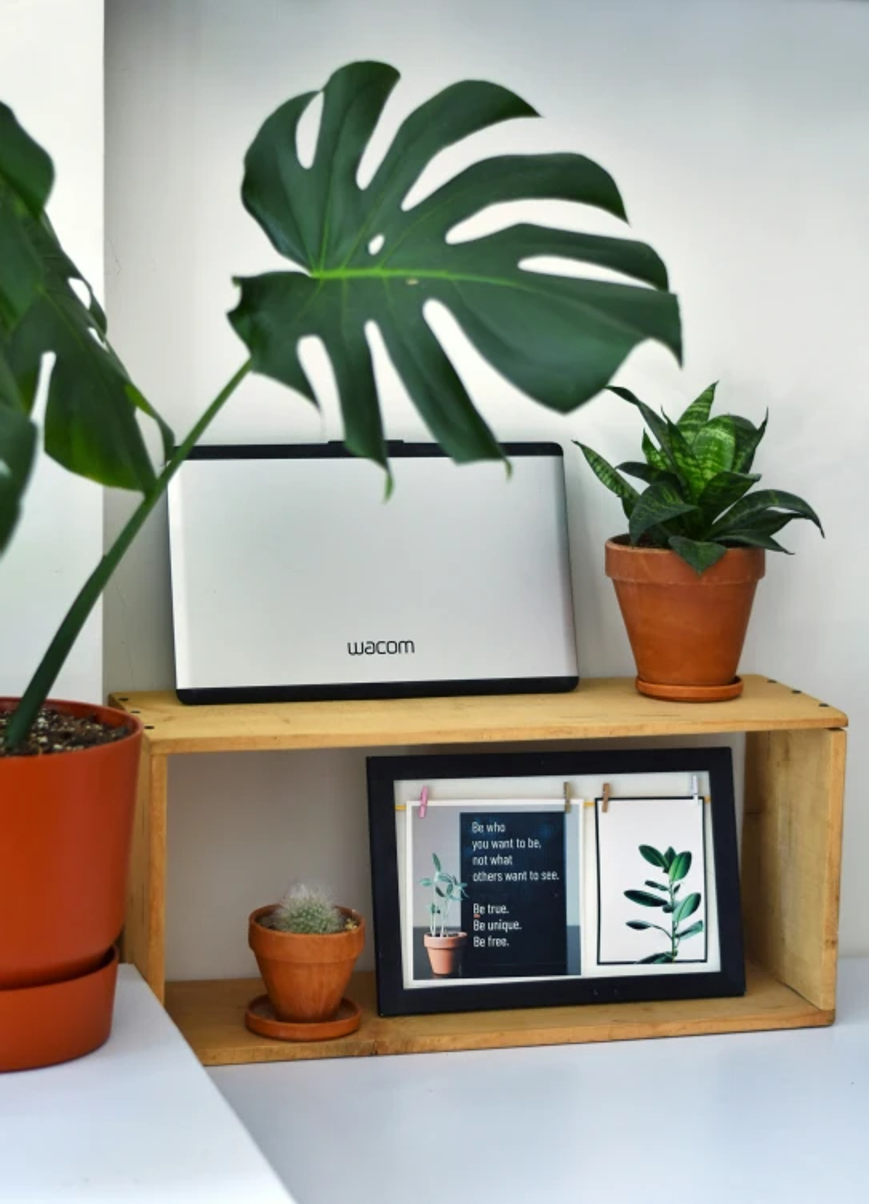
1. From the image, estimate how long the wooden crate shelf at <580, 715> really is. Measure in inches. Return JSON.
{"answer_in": 19.3}
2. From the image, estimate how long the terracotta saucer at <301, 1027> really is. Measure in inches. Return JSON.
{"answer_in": 3.0}
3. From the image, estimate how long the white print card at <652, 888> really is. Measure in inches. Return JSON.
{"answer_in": 4.9}
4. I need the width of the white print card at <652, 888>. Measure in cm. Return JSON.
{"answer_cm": 8.5}
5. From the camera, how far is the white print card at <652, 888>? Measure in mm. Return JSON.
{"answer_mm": 1674}
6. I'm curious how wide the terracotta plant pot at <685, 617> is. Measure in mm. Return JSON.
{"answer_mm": 103}
